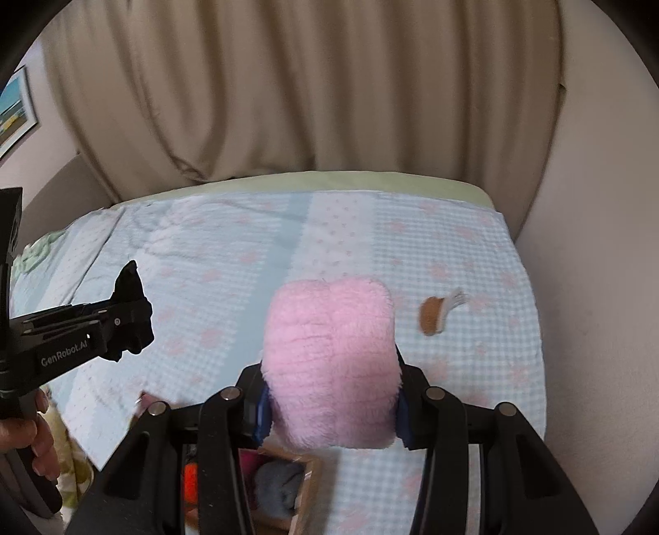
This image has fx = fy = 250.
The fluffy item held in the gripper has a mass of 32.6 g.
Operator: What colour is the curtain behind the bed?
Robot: The curtain is beige-brown.
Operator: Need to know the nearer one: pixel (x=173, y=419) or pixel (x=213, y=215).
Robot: Pixel (x=173, y=419).
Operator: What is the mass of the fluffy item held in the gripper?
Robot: Its mass is 32.6 g.
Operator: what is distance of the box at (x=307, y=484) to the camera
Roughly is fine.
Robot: About 0.23 metres.
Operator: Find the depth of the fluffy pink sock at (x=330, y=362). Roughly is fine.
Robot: About 0.08 metres.
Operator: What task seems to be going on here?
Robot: Someone seems to be using hand-held grippers to sort soft items between the bed and a box.
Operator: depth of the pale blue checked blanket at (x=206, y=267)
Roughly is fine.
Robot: About 0.59 metres.
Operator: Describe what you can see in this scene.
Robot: A black gripper holds a fluffy pink bundle above a bed with a pale blue patterned cover. A box holding soft, coloured items sits below it, and a small brown and grey item lies on the bed. A beige curtain hangs behind the bed, and a hand and a second black gripper are visible at the left.
